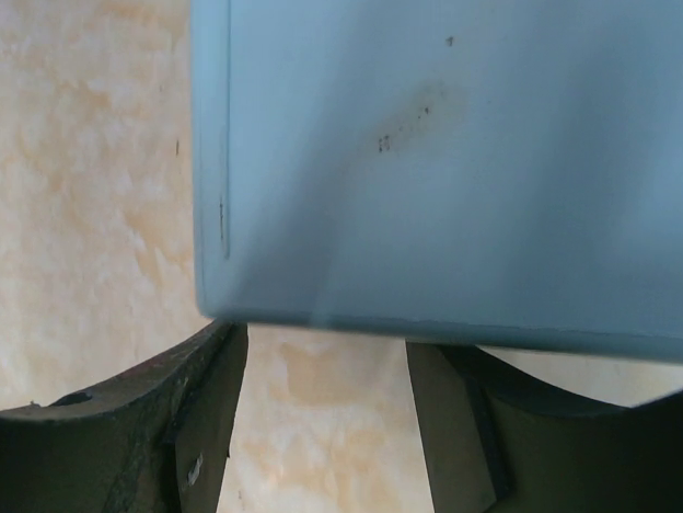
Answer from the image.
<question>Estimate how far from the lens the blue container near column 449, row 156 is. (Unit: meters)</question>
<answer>about 0.085 meters</answer>
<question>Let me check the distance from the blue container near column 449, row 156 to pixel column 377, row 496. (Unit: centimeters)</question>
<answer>about 14.8 centimeters</answer>
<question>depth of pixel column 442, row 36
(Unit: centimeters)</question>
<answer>about 8.2 centimeters</answer>
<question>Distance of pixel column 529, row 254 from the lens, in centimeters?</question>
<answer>about 8.4 centimeters</answer>
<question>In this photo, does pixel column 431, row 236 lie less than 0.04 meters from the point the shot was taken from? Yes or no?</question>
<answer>no</answer>
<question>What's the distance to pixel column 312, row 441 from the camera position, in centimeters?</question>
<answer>about 18.7 centimeters</answer>
